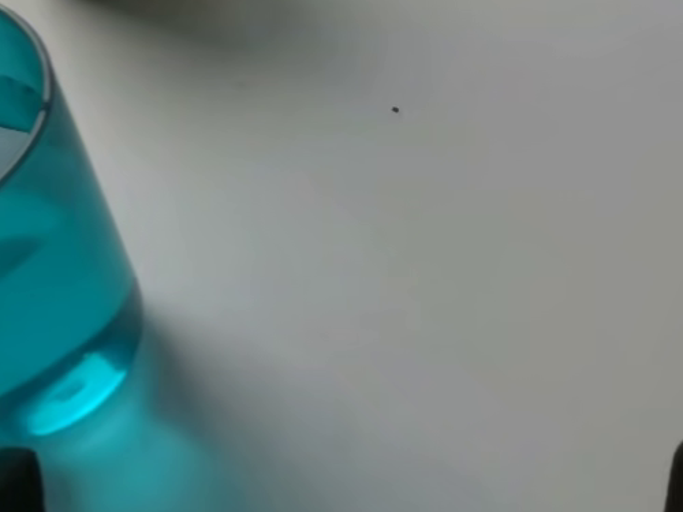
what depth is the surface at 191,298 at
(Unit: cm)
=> About 24.6cm.
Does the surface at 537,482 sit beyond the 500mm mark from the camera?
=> no
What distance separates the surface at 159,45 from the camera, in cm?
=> Looks like 30.2cm.
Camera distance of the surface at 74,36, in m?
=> It's roughly 0.306m from the lens.
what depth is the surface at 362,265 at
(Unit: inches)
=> The surface at 362,265 sits about 9.9in away.
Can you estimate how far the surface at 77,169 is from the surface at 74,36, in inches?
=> My estimate is 6.0in.
